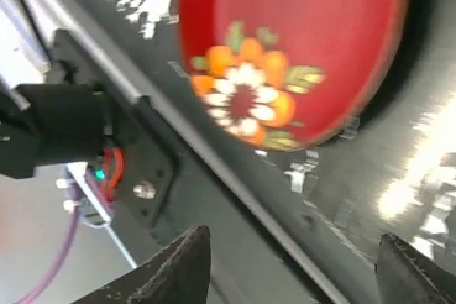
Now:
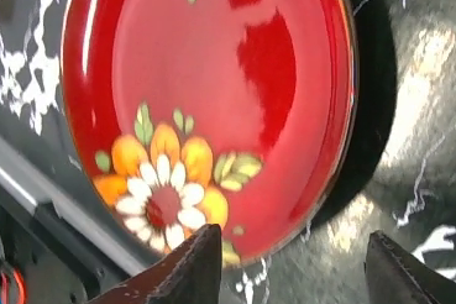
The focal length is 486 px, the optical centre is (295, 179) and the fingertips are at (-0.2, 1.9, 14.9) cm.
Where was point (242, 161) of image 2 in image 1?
[309, 71]
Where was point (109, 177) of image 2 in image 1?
[202, 75]
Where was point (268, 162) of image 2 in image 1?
[329, 74]
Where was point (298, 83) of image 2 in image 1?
[359, 14]
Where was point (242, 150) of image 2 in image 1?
[310, 63]
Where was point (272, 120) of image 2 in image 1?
[336, 42]
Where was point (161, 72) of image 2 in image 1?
out of view
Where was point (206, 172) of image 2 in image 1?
[280, 78]
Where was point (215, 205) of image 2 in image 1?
[284, 104]
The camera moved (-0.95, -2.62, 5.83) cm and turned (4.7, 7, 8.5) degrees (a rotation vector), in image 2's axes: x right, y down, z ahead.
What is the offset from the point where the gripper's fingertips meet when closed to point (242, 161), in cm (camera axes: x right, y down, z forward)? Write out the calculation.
Match in image 1: (309, 71)
Lens distortion: small
Corrected for the turn = (309, 71) rotated by (-4.7, -7, -8.5) degrees = (237, 115)
Disparity in y = 115 − 161 = -46 px
Pixels from centre = 115 − 179 = -64 px
Depth = (focal length × move down − pixels from centre × move ahead) / disparity = (486 × (-2.62) − (-64) × 5.83) / (-46) = (-1273.32 − (-373.12)) / (-46) = -900.2 / (-46) = 19.6 cm
Right of the camera = (x − centre x) × depth / focal length = (242 − 295) × 19.6 / 486 = -2.1 cm
Down from the camera = (y − centre y) × depth / focal length = (161 − 179) × 19.6 / 486 = -0.7 cm
From the fingertips = (right, down, depth) − fingertips = (-2.1, -0.7, 19.6) − (-0.2, 1.9, 14.9) = (-1.9, -2.6, 4.7) cm
Would closing now pinch that exact spot? no
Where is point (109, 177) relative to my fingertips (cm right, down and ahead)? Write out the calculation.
Match in image 1: (202, 75)
Lens distortion: small
Corrected for the turn = (202, 75) rotated by (-4.7, -7, -8.5) degrees = (129, 133)
Disparity in y = 133 − 177 = -44 px
Pixels from centre = 133 − 179 = -46 px
Depth = (focal length × move down − pixels from centre × move ahead) / disparity = (486 × (-2.62) − (-46) × 5.83) / (-44) = (-1273.32 − (-268.18)) / (-44) = -1005.14 / (-44) = 22.8 cm
Right of the camera = (x − centre x) × depth / focal length = (109 − 295) × 22.8 / 486 = -8.7 cm
Down from the camera = (y − centre y) × depth / focal length = (177 − 179) × 22.8 / 486 = -0.1 cm
From the fingertips = (right, down, depth) − fingertips = (-8.7, -0.1, 22.8) − (-0.2, 1.9, 14.9) = (-8.5, -2.0, 7.9) cm
Would closing now pinch that exact spot? no
